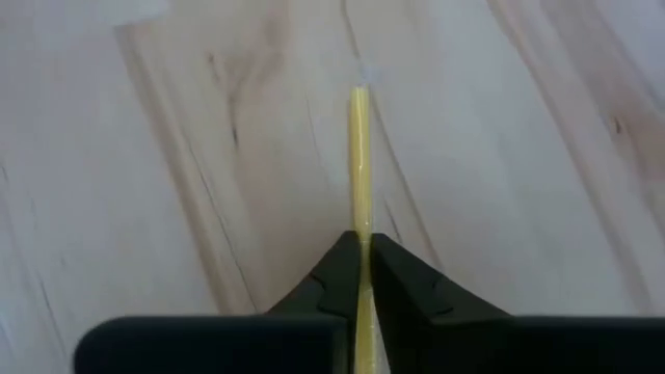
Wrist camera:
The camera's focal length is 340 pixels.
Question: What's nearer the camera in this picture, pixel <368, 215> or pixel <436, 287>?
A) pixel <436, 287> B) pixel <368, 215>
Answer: A

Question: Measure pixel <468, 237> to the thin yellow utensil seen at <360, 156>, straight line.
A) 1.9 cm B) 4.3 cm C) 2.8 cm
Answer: B

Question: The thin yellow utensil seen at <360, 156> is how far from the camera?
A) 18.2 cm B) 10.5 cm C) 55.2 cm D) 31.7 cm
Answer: B

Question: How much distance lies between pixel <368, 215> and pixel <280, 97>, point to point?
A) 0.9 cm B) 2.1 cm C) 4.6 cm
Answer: C

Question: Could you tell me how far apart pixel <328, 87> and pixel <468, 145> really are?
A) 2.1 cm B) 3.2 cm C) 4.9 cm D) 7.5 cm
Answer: C

